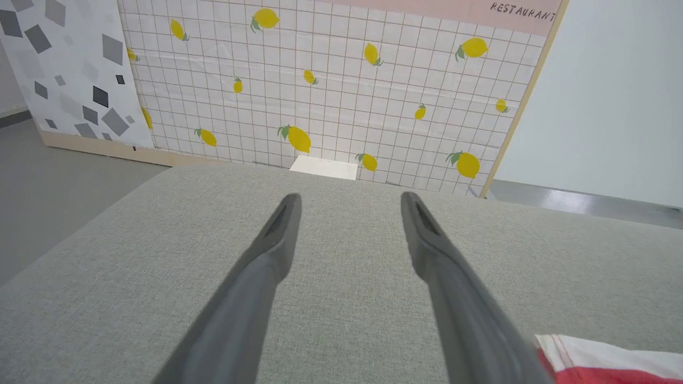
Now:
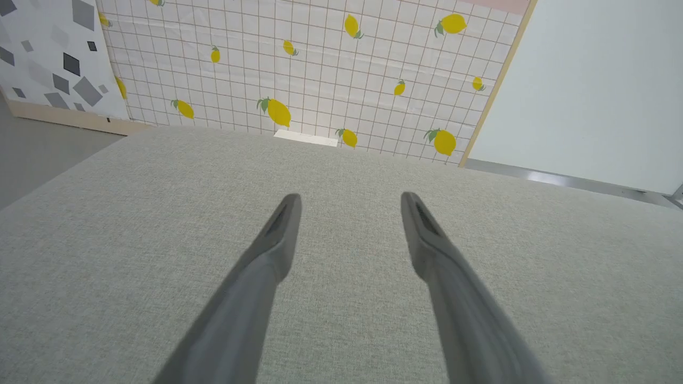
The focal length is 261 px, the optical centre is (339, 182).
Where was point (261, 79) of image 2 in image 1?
[282, 107]
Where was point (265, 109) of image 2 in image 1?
[285, 136]
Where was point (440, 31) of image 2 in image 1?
[461, 55]
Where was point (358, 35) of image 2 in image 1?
[377, 62]
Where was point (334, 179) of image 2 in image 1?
[367, 223]
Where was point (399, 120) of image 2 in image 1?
[420, 144]
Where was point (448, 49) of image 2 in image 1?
[470, 73]
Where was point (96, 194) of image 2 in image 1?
[128, 247]
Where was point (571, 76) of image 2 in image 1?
[598, 93]
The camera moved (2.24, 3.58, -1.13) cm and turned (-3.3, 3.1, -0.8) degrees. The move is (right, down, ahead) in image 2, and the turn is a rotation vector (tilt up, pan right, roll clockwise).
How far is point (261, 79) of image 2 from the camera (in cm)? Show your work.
In image 1: (282, 107)
Lens distortion: small
Corrected for the turn = (282, 107) rotated by (3.3, -3.1, 0.8) degrees = (267, 88)
Shift in y = 88 - 79 = 9 px, too small to triangulate
Depth ≈ 83.2 cm
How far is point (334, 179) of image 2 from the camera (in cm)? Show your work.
In image 1: (367, 223)
Lens distortion: small
Corrected for the turn = (367, 223) rotated by (3.3, -3.1, 0.8) degrees = (352, 208)
Shift in y = 208 - 179 = 29 px
Pixels from centre = 208 - 182 = 26 px
Depth = (focal length × move down - pixels from centre × move ahead) / shift = (261 × 3.58 - 26 × (-1.13)) / 29 = (934.38 - (-29.38)) / 29 = 963.76 / 29 = 33.2 cm
